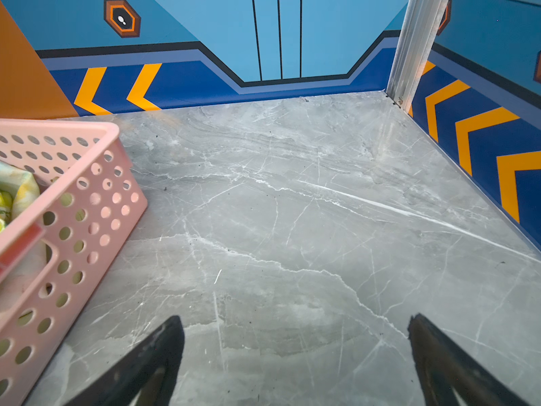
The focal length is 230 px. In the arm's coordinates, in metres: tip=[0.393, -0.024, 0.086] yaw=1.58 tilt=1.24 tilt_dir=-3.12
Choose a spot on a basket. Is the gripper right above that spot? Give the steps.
Basket: at (88, 223)
Going straight down, the gripper lands at: (298, 367)
Gap right in the image ~ -0.153 m
Gap up in the image ~ 0.071 m
Image right, in the arm's axes = (cos(yaw), sin(yaw)) = (cos(1.58), sin(1.58)) = (-0.009, 1.000)
Image up, in the arm's axes = (-sin(yaw), cos(yaw)) = (-1.000, -0.009)
Move = gap right * image right + gap up * image up = -0.153 * (-0.009, 1.000) + 0.071 * (-1.000, -0.009) = (-0.070, -0.154) m
Goal = tip + move = (0.393, -0.024) + (-0.070, -0.154) = (0.323, -0.178) m
Length of the move = sqrt((-0.070)**2 + (-0.154)**2) = 0.169 m
Lined up (within 0.02 m)? 0.169 >= 0.02, so no
